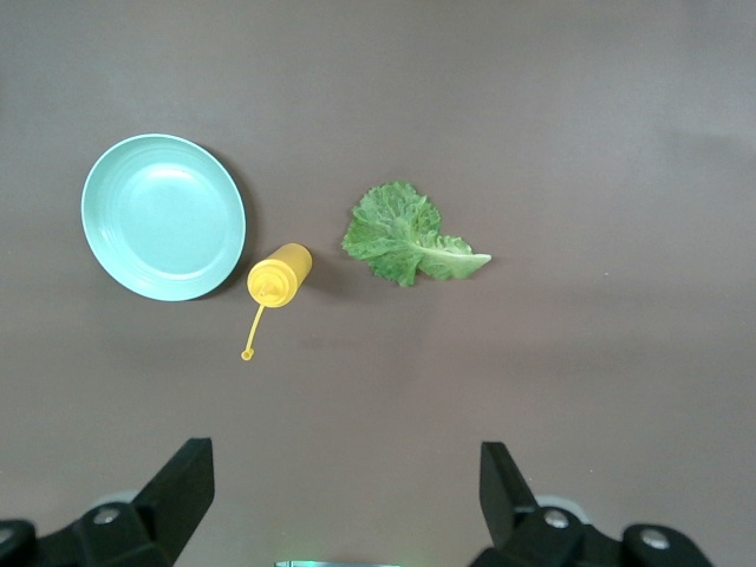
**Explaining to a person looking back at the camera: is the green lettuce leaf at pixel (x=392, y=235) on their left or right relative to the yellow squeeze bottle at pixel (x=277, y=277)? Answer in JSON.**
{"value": "left"}

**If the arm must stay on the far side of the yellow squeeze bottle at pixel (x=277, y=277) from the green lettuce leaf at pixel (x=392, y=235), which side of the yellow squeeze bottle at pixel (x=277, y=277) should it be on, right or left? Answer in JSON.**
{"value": "left"}

